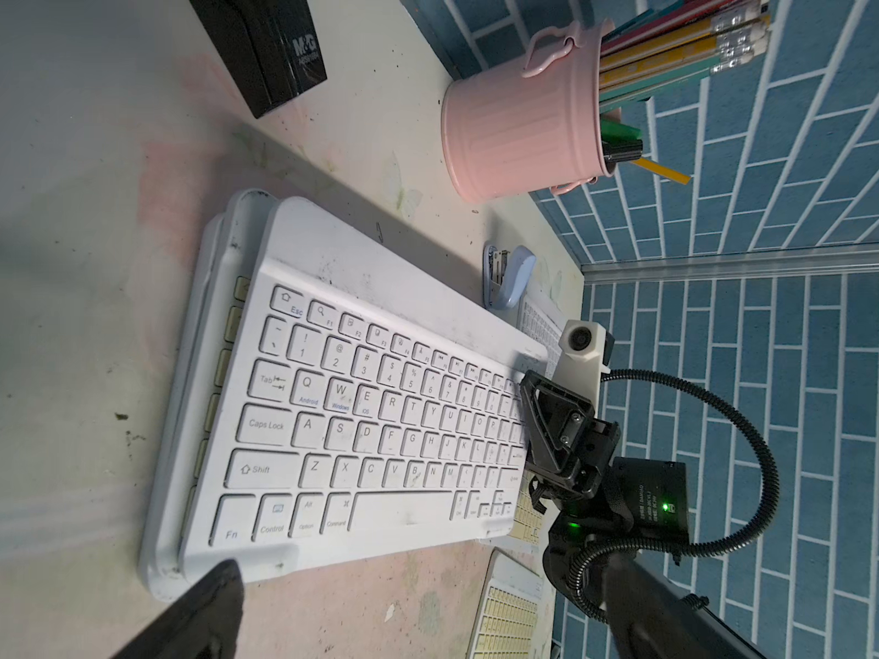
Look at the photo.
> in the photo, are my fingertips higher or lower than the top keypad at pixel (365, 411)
Lower.
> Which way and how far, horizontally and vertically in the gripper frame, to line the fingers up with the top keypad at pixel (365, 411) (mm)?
30 mm left / 20 mm down.
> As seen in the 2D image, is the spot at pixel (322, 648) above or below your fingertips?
Below.
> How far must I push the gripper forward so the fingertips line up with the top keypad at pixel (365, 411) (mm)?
About 89 mm.
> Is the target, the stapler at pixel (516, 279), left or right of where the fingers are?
Right.
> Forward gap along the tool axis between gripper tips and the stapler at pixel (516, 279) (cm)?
About 27.8 cm.
